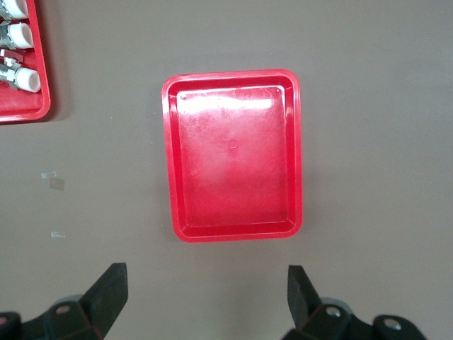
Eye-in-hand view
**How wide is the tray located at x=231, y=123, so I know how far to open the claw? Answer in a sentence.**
The physical width of the tray located at x=231, y=123 comes out to 264 millimetres.

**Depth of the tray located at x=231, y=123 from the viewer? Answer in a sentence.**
The tray located at x=231, y=123 is at a depth of 556 millimetres.

